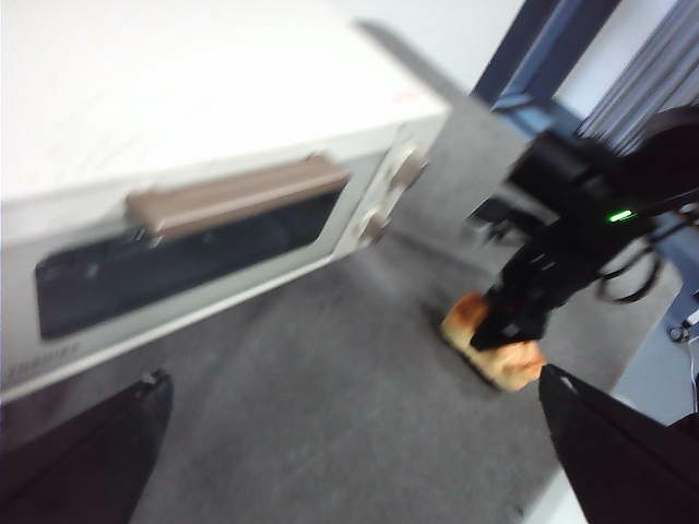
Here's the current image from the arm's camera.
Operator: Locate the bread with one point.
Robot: column 506, row 367
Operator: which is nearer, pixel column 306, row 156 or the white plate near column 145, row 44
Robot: I'd need a view that shows the white plate, and this one doesn't.
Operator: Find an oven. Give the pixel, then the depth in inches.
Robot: column 209, row 164, 10.2 inches
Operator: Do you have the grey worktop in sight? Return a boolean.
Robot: True
